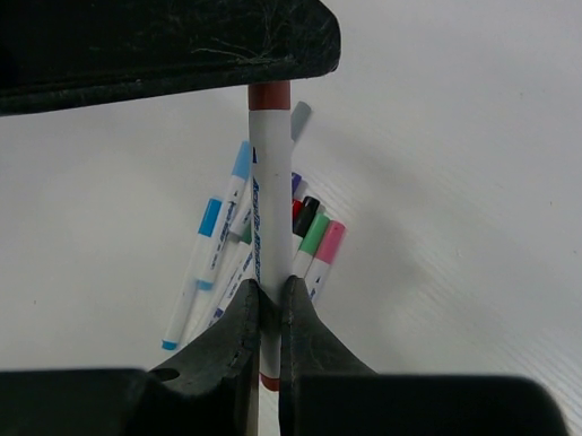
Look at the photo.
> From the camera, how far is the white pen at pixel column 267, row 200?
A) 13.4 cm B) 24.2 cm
A
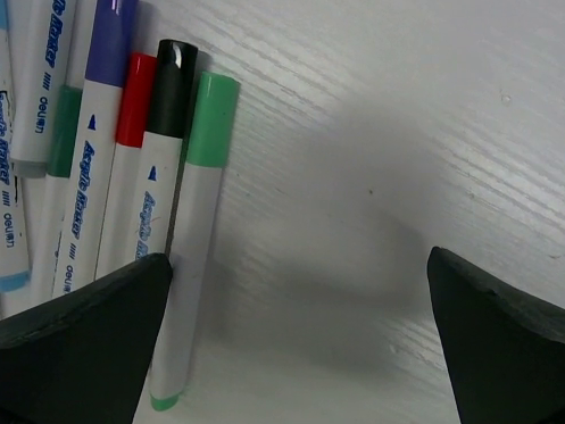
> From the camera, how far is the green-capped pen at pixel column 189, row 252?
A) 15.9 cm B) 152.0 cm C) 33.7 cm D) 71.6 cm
A
